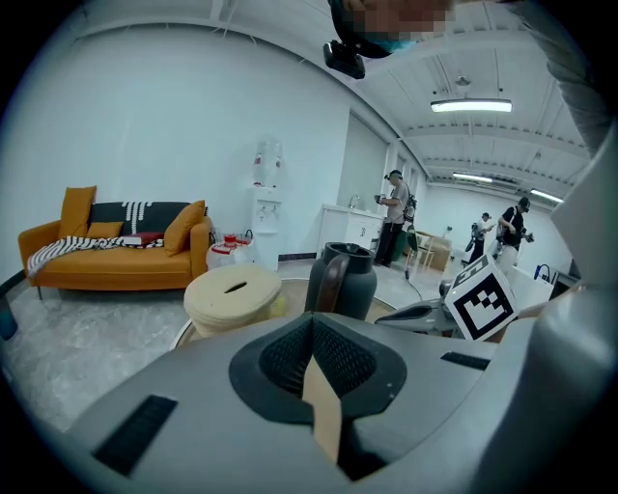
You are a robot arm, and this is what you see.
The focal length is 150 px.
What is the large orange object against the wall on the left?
It is a sofa.
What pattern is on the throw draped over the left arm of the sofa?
It has black and white stripes.
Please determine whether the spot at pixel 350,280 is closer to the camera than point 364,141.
yes
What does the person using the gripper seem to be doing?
They seem to be using the gripper to handle items on a round table.
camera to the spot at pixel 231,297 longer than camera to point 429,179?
no
